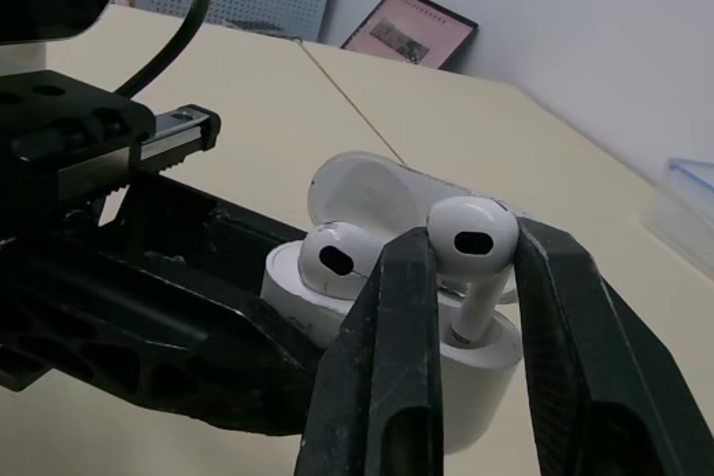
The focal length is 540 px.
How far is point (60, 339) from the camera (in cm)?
9.3
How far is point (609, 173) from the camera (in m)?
0.680
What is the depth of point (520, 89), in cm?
92.3
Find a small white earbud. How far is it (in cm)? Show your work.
Position in the image: (340, 253)
Edges: (322, 292), (351, 224)
Size in pixels = √((351 − 322)² + (292 − 224)²) = 74 px
Actual size ≈ 1.4 cm
Depth = focal length × actual size ÷ size in pixels = 540 × 1.4 ÷ 74 = 10.2 cm
